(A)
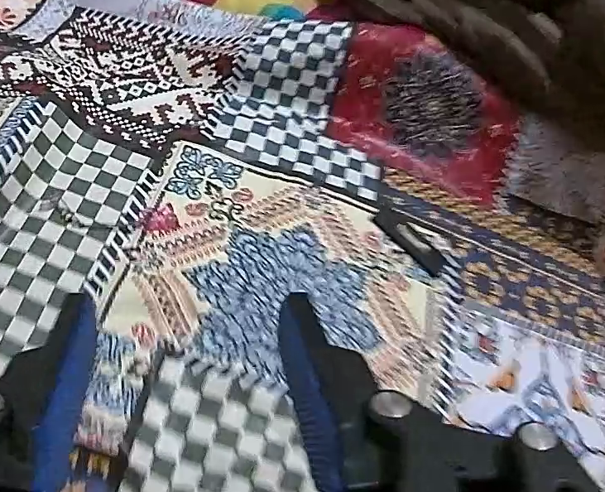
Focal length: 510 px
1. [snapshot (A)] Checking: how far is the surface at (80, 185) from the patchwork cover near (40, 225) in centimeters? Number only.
4.5
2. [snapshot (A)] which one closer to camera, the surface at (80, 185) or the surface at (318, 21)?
surface at (80, 185)
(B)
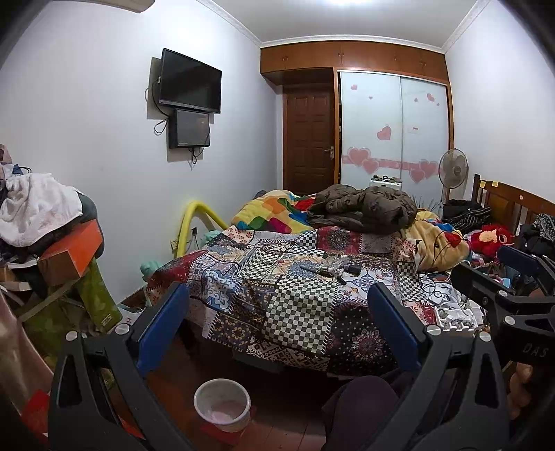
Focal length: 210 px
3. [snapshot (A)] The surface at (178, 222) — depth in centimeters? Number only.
35.1
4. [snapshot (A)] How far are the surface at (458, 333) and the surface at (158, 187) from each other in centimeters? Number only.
25.6
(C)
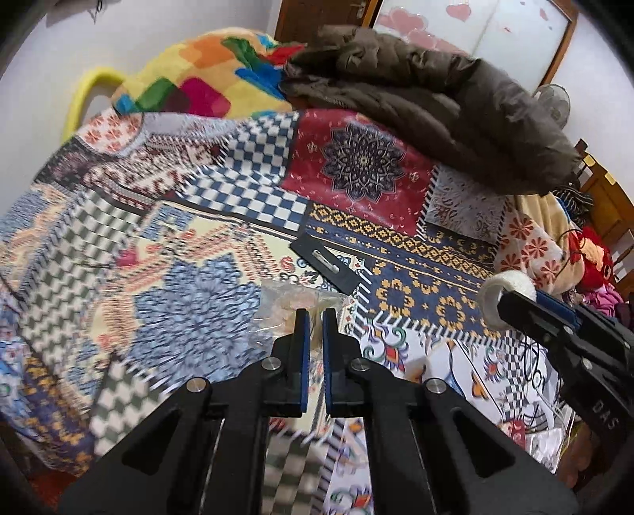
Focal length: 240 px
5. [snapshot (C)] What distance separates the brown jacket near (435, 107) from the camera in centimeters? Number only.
26.0
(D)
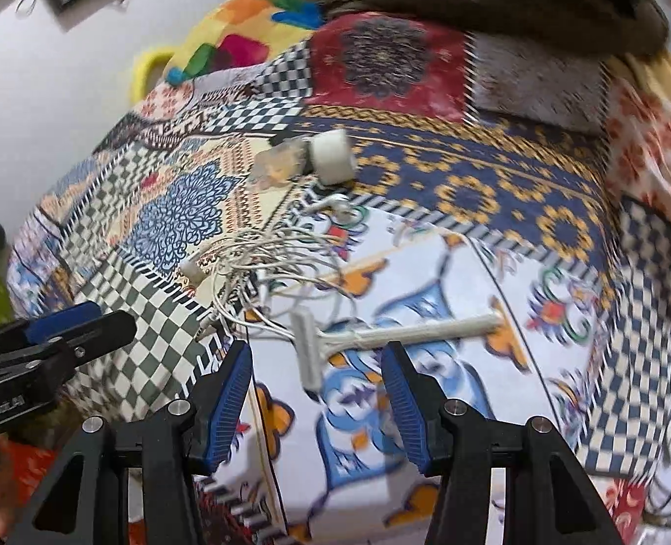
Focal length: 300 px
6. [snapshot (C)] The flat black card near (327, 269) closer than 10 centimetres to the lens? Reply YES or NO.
NO
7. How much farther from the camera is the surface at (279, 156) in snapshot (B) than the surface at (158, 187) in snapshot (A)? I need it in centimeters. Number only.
290.7
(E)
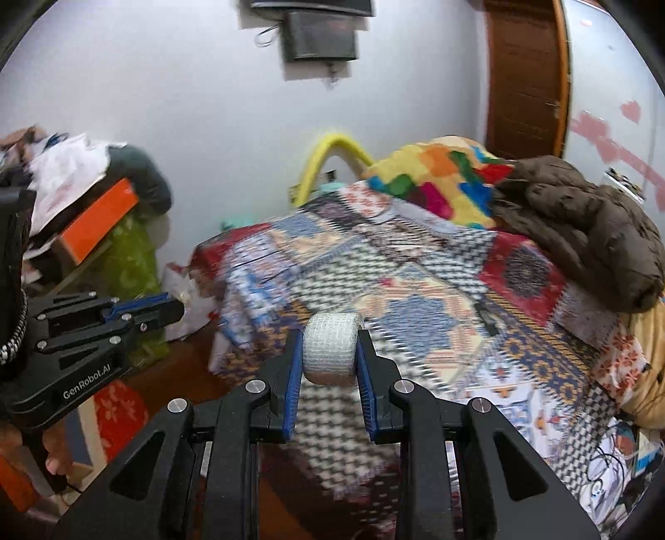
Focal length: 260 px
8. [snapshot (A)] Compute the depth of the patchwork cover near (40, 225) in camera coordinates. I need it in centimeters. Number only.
31.0
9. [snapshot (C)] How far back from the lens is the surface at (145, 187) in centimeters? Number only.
24.1
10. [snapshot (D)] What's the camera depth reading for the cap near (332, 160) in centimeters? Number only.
17.6
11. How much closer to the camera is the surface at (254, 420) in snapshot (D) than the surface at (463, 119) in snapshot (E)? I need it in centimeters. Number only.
157.1
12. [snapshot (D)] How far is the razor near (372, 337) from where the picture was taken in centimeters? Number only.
14.3
